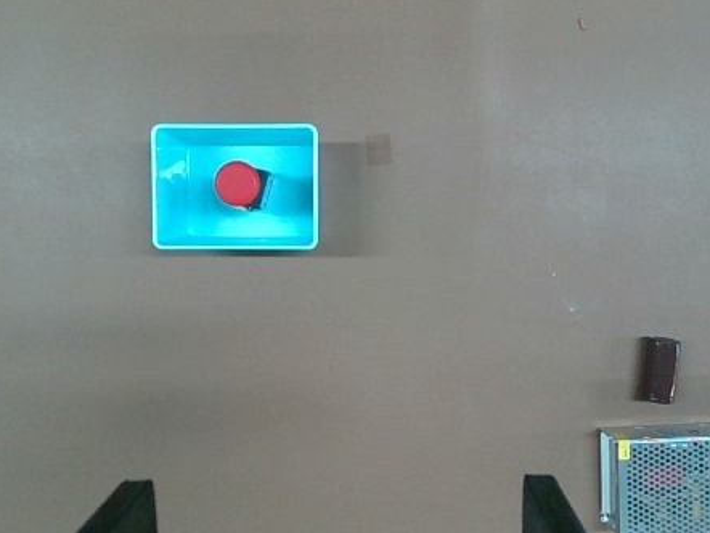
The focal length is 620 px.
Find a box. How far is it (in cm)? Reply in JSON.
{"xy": [177, 195], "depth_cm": 58.4}
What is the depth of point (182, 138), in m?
0.568
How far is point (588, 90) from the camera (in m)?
0.601
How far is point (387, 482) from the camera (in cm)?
62.3
